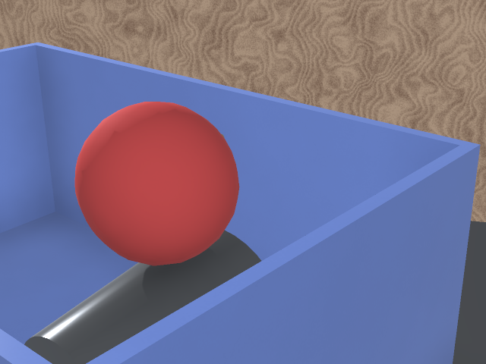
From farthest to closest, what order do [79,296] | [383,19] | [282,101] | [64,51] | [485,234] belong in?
[383,19]
[485,234]
[64,51]
[79,296]
[282,101]

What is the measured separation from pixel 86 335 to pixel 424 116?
1.930 ft

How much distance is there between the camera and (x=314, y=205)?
1.146 feet

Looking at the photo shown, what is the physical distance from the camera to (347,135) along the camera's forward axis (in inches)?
12.75

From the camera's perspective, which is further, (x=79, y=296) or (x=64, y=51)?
(x=64, y=51)

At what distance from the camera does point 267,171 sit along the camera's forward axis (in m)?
0.363

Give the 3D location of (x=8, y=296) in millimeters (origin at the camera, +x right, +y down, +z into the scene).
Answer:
(-131, 64, 408)

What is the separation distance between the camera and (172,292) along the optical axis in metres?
0.285

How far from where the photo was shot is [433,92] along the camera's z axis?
2.522 feet

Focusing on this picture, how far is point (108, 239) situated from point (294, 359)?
93mm

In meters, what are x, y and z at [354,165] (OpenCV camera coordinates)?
(0.050, -0.007, 0.326)

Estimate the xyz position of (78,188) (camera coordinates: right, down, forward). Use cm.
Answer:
(-6.2, 0.2, 27.8)

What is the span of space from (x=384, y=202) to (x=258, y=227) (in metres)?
0.146

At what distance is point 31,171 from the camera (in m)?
0.486

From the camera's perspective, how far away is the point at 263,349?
205 millimetres

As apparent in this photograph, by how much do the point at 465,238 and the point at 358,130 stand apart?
0.064 m

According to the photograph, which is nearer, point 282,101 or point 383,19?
point 282,101

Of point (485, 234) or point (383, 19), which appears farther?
point (383, 19)

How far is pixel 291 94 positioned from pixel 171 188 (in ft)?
1.841

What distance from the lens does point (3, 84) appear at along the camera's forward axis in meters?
0.454

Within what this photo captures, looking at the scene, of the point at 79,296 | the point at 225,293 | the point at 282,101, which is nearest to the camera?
the point at 225,293

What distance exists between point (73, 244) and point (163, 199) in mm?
222

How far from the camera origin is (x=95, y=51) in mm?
842
